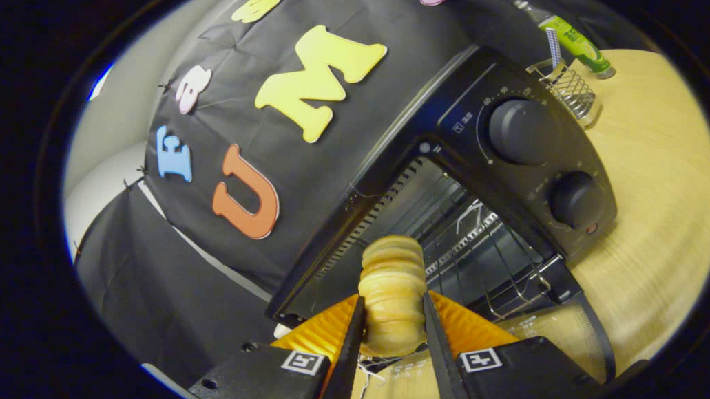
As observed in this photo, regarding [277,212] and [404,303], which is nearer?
[404,303]

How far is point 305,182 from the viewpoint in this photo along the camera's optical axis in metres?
0.62

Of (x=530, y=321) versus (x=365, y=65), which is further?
(x=365, y=65)

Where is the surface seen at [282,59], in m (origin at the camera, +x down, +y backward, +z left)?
(-0.505, -0.552, 0.253)

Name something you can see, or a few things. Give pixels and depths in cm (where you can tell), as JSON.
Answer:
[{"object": "small wire holder", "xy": [571, 91]}, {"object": "black cloth wall", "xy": [224, 184], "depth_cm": 73.6}, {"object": "light wooden table", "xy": [658, 184]}, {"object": "green-labelled bottle", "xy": [571, 39]}, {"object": "black toaster oven", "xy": [472, 184], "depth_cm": 9.9}, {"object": "wire rack", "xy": [478, 252]}]

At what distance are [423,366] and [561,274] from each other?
7.60 inches

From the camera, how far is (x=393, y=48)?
42.7cm

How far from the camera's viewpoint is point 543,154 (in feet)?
0.22

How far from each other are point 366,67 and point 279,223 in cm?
56.9

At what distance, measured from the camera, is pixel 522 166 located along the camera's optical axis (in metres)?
0.08

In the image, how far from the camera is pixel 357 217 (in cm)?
12.1

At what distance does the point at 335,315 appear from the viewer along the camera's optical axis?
0.348 ft

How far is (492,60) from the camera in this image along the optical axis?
6.6cm

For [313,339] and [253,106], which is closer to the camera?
[313,339]

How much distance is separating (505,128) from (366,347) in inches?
5.77

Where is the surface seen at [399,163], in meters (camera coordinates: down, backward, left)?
(-0.019, -0.102, -0.020)

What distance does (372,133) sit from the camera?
1.674 feet

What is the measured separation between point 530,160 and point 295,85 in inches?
25.72
